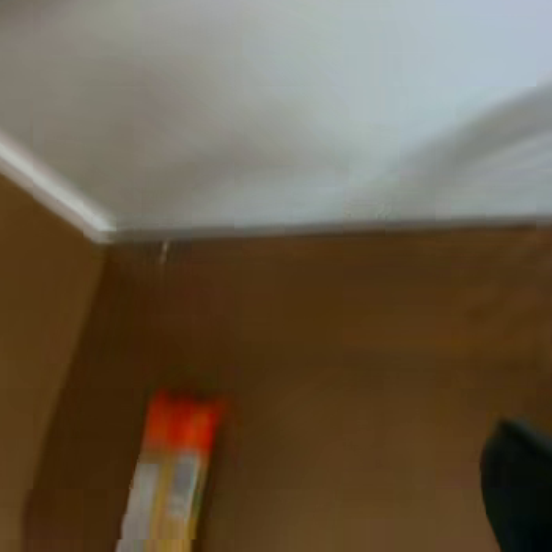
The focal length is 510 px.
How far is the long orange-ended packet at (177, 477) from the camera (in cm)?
56.7
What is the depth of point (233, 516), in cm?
52.2
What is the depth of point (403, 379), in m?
0.506
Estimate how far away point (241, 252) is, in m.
0.662
